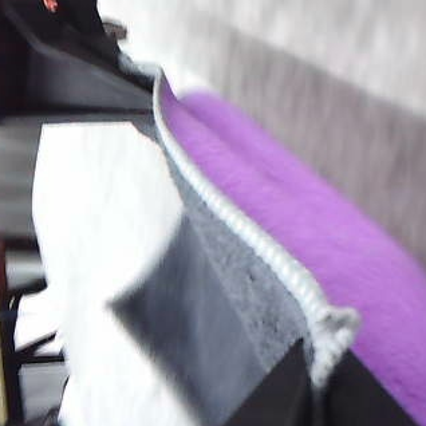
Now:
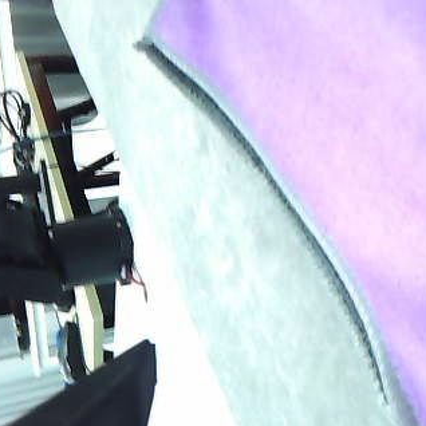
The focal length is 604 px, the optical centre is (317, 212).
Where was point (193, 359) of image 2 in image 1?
out of view
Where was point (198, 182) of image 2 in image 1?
[146, 423]
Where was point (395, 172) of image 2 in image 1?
out of view
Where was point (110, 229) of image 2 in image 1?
out of view
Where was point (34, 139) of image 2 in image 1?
out of view
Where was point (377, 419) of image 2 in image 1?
out of view
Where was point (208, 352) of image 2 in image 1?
out of view
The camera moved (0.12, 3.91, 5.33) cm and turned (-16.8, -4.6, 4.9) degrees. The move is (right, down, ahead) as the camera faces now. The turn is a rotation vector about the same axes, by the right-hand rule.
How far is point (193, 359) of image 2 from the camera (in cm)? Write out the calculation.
In image 1: out of view, so can't triangulate
Depth by eye: about 40.9 cm
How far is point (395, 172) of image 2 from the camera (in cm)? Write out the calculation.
In image 1: out of view, so can't triangulate
Depth by eye: about 16.6 cm
